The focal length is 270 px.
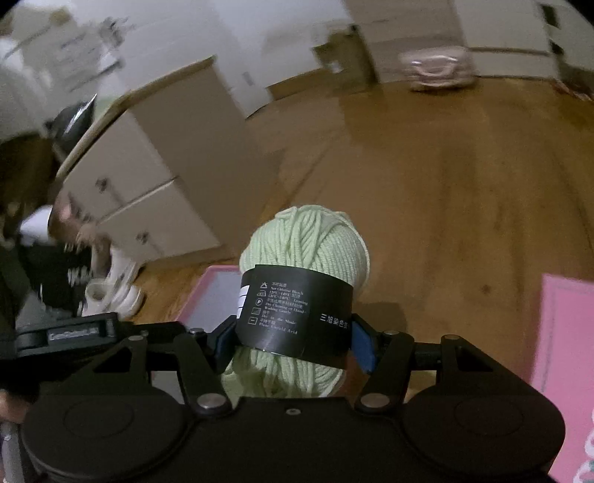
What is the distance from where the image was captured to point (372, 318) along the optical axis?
32.2 cm

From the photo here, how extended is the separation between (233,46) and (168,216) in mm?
1538

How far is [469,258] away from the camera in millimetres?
313

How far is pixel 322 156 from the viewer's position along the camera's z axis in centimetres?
69.4

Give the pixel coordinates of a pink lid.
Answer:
(563, 370)

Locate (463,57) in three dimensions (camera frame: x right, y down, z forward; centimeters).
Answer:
(57.3, -67.3, 61.7)

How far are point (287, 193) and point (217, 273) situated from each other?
0.33 m

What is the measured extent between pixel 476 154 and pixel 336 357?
1.787ft

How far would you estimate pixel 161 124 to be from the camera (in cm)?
36.9

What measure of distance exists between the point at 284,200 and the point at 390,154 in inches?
10.34

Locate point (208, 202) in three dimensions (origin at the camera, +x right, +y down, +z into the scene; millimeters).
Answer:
(-153, -95, 468)

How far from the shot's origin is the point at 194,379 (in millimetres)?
63

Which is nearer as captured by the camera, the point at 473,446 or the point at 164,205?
the point at 473,446

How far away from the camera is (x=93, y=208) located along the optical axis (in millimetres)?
494

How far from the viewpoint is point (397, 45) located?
0.84 m

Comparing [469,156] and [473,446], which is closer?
[473,446]

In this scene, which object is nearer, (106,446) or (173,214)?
(106,446)

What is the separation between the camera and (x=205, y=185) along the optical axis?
46.1cm
